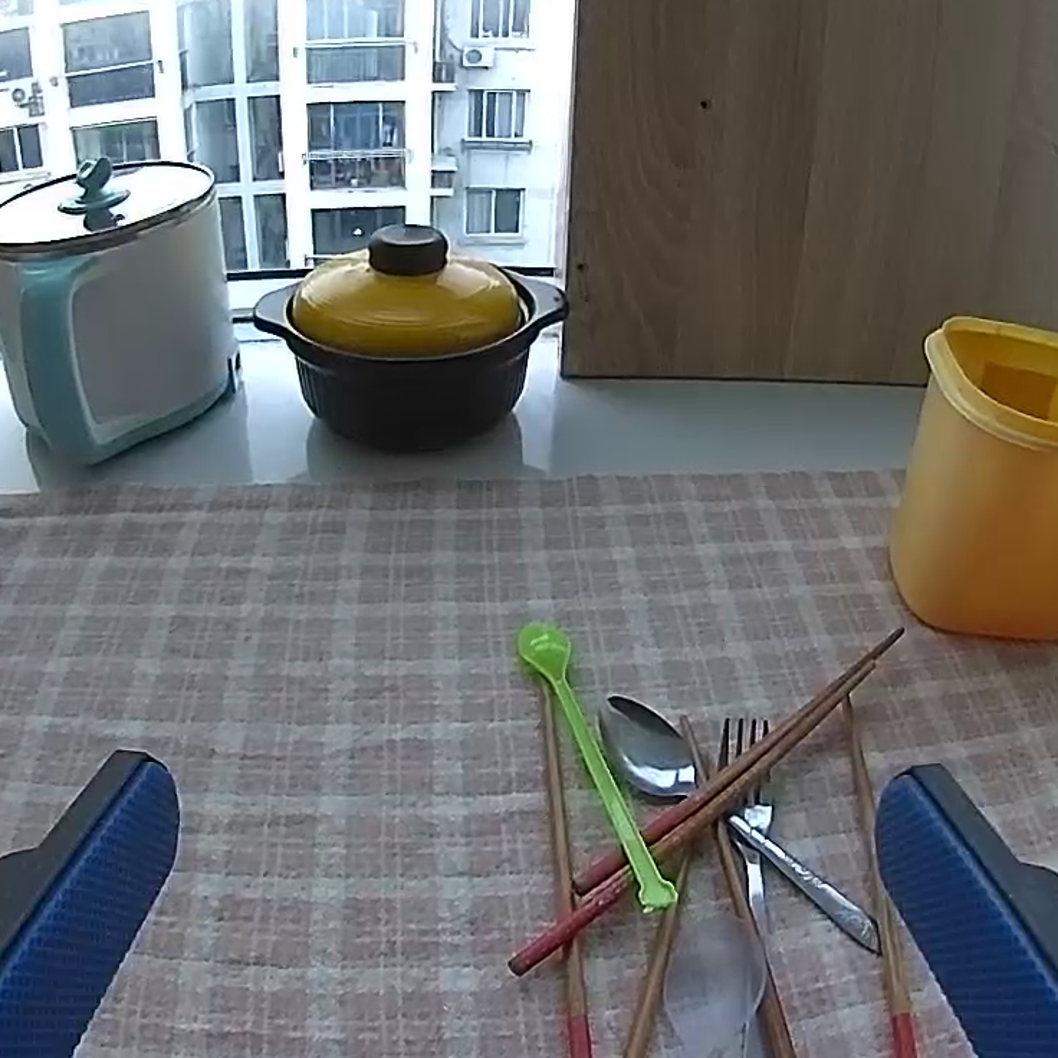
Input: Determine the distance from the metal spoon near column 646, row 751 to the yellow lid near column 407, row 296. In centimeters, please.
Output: 30
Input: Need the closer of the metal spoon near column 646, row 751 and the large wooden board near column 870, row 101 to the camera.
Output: metal spoon
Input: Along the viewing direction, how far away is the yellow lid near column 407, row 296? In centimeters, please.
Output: 52
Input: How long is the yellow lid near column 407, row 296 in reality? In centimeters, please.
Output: 14
